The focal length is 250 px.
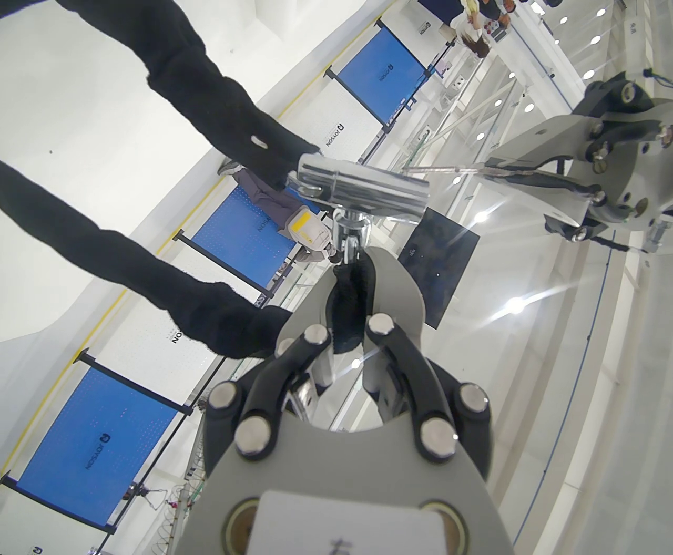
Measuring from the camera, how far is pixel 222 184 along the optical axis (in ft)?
9.16

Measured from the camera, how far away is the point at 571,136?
0.380 feet

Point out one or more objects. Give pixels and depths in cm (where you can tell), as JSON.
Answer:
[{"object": "key", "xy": [440, 170]}, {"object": "cylinder", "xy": [368, 187], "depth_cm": 9.3}]

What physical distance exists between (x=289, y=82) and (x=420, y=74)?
2.22 metres

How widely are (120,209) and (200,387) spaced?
3.02 m

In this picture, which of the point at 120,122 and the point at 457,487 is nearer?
the point at 457,487

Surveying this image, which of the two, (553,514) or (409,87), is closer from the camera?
(553,514)

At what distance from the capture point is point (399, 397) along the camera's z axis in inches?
2.69

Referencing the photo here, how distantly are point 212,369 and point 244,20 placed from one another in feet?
10.34

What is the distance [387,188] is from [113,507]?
415.0 centimetres

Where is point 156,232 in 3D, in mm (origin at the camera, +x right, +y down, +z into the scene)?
(-1759, -257, 2169)

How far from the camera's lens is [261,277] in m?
2.89

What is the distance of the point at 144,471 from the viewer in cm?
237.0

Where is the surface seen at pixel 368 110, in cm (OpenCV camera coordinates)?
(24.3, -208.5, 348.6)

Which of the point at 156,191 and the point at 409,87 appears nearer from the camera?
the point at 156,191

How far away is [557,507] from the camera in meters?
2.18

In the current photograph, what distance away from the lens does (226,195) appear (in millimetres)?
2810

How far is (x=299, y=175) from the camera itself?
3.57 inches
